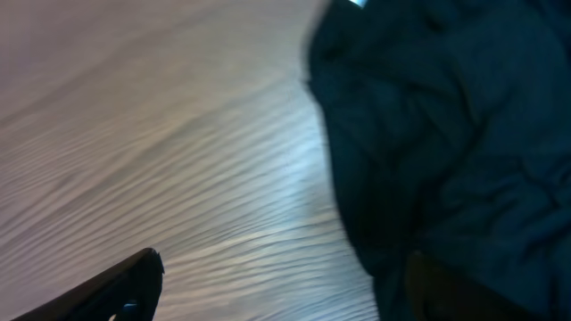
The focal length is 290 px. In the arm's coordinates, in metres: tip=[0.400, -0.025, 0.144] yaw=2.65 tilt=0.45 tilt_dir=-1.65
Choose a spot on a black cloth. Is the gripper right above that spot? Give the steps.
Black cloth: at (441, 80)
Spot straight below the gripper: (318, 197)
Error right in the image ≈ 0.084 m
Error up in the image ≈ 0.088 m
Image right, in the arm's axes = (cos(yaw), sin(yaw)) = (cos(2.65), sin(2.65)) = (-0.882, 0.472)
Image up, in the arm's axes = (-sin(yaw), cos(yaw)) = (-0.472, -0.882)
Move = error right × image right + error up × image up = 0.084 × (-0.882, 0.472) + 0.088 × (-0.472, -0.882) = (-0.116, -0.038) m
Target = tip + move = (0.400, -0.025) + (-0.116, -0.038) = (0.284, -0.063) m
Length of the move = √((-0.116)² + (-0.038)²) = 0.122 m
Lined up (within 0.02 m)? 0.122 ≥ 0.02, so no
